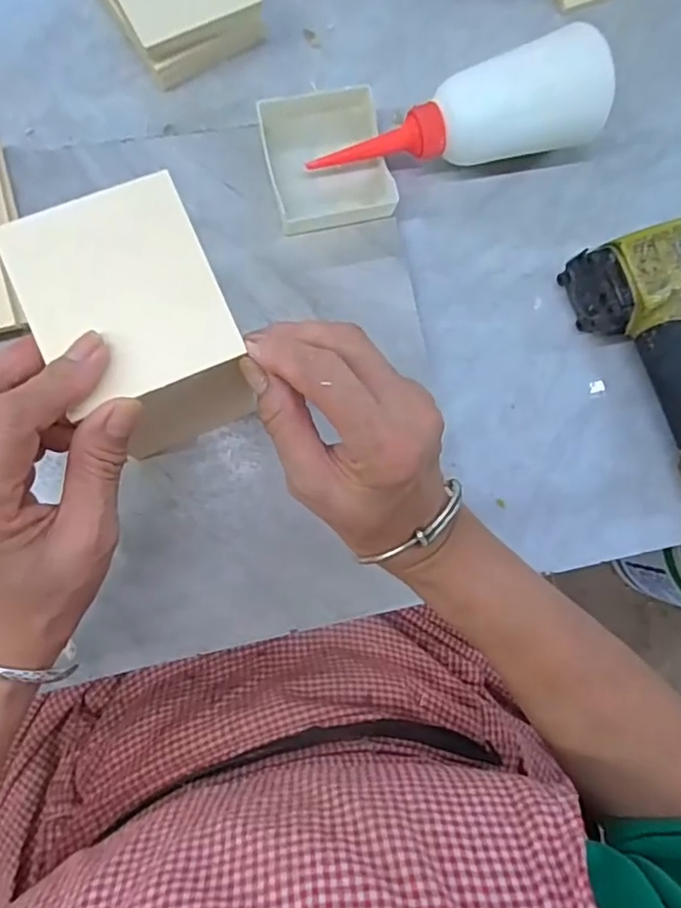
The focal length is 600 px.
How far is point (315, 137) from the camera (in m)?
0.35
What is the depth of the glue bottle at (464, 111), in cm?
36.1
